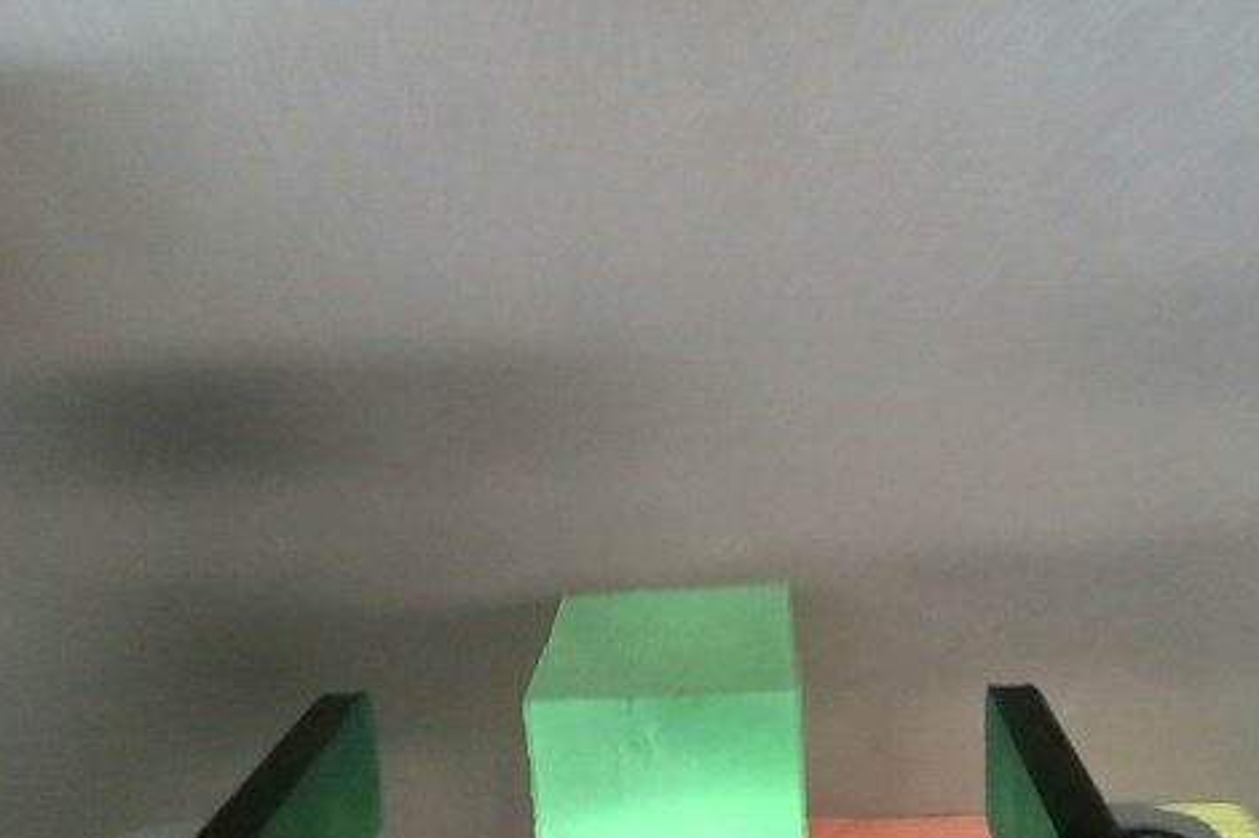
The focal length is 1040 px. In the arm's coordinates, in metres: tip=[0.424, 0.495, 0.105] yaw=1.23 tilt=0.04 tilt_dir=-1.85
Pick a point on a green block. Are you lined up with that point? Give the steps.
Green block: pixel (660, 710)
Going straight down, the gripper lands at: (725, 508)
Error right in the image ≈ -0.009 m
Error up in the image ≈ -0.025 m
Image right, in the arm's axes = (cos(yaw), sin(yaw)) = (cos(1.23), sin(1.23)) = (0.334, 0.942)
Image up, in the arm's axes = (-sin(yaw), cos(yaw)) = (-0.942, 0.334)
Move = error right × image right + error up × image up = -0.009 × (0.334, 0.942) + (-0.025) × (-0.942, 0.334) = (0.021, -0.017) m
New position = tip + move = (0.424, 0.495) + (0.021, -0.017) = (0.445, 0.478) m
Length of the move = √(0.021² + (-0.017)²) = 0.027 m
Lined up (within 0.02 m)? 0.027 ≥ 0.02, so no
